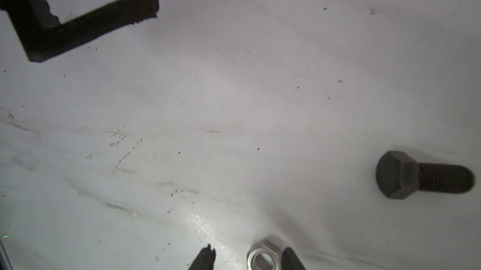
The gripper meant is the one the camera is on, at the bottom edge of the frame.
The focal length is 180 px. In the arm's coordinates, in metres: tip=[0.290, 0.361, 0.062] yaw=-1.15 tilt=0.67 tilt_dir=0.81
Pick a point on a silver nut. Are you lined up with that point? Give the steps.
Silver nut: pixel (264, 264)
Spot straight below the gripper: (261, 234)
Error right in the picture ≈ 0.002 m
Error up in the picture ≈ -0.020 m
Picture right, in the arm's axes = (cos(yaw), sin(yaw)) = (cos(-1.15), sin(-1.15)) = (0.408, -0.913)
Picture up, in the arm's axes = (-sin(yaw), cos(yaw)) = (0.913, 0.408)
Move = error right × picture right + error up × picture up = 0.002 × (0.408, -0.913) + (-0.020) × (0.913, 0.408) = (-0.017, -0.010) m
Target = tip + move = (0.290, 0.361) + (-0.017, -0.010) = (0.273, 0.351) m
Distance to move = √((-0.017)² + (-0.010)²) = 0.01972 m
Lined up (within 0.02 m)? 0.01972 < 0.02, so yes
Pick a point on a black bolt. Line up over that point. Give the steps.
Black bolt: pixel (423, 174)
Spot straight below the gripper: (261, 234)
Error right in the picture ≈ 0.096 m
Error up in the picture ≈ 0.039 m
Picture right, in the arm's axes = (cos(yaw), sin(yaw)) = (cos(-1.15), sin(-1.15)) = (0.408, -0.913)
Picture up, in the arm's axes = (-sin(yaw), cos(yaw)) = (0.913, 0.408)
Move = error right × picture right + error up × picture up = 0.096 × (0.408, -0.913) + 0.039 × (0.913, 0.408) = (0.075, -0.072) m
Target = tip + move = (0.290, 0.361) + (0.075, -0.072) = (0.365, 0.289) m
Distance to move = √(0.075² + (-0.072)²) = 0.104 m
Lined up before the move (within 0.02 m)? 0.104 ≥ 0.02, so no
